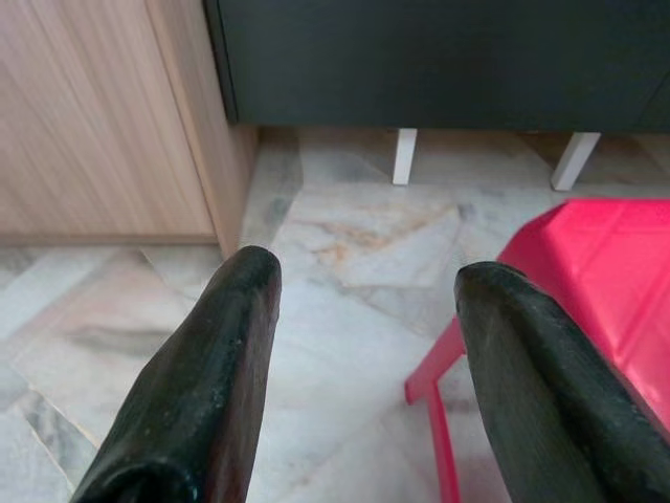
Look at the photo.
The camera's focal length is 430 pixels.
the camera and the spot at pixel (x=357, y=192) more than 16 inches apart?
yes
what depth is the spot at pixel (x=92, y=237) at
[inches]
about 30.7 inches
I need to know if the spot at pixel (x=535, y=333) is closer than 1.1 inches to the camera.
no
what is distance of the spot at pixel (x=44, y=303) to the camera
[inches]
about 30.5 inches
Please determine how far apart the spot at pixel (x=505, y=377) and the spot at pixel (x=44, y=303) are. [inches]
about 35.6 inches
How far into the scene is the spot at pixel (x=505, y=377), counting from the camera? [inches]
about 3.0 inches
